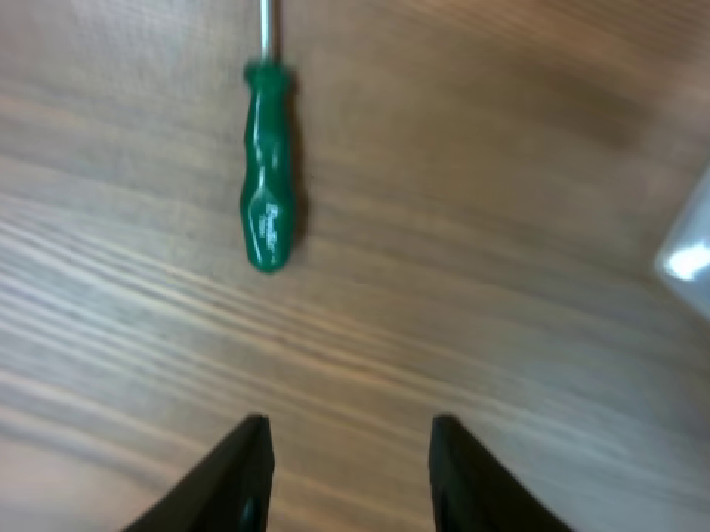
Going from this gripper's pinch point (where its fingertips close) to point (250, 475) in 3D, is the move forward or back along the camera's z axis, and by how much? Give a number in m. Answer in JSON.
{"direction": "back", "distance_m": 0.019}

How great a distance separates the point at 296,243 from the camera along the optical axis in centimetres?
19.1

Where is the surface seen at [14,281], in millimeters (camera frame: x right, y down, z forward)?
(-139, 6, 194)

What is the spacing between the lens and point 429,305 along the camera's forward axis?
0.20m

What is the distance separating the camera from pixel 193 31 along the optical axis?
0.16 m

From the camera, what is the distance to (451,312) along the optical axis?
0.20 metres

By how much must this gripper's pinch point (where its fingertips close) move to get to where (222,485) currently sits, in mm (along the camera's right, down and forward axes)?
(-17, -4, -30)

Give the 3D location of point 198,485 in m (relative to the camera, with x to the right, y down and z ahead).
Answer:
(-0.021, 0.030, 0.065)

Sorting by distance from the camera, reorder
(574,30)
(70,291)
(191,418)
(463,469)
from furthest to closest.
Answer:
1. (191,418)
2. (70,291)
3. (574,30)
4. (463,469)

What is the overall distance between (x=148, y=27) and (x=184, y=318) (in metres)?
0.11

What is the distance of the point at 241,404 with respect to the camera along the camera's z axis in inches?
8.53

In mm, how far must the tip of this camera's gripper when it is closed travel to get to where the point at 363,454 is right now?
144

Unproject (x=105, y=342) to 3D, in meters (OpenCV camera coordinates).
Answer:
(-0.107, 0.033, 0.205)

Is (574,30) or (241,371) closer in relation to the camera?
(574,30)

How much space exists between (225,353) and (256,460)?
0.439 ft

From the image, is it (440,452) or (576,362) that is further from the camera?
(576,362)

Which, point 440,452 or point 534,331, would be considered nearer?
point 440,452

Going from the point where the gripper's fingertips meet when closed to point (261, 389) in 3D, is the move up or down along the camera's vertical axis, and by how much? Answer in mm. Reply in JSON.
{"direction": "down", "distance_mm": 21}

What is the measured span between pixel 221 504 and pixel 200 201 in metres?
0.14

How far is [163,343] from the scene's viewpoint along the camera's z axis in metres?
0.20

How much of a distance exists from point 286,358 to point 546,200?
0.12m

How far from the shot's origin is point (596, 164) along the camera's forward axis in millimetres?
182

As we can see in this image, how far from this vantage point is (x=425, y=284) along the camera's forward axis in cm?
19.8

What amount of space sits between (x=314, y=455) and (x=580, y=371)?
12.9 centimetres

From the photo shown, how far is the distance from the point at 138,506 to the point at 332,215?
0.586 feet

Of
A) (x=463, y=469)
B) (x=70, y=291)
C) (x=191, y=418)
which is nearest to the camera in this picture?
(x=463, y=469)

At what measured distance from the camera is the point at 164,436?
223 mm
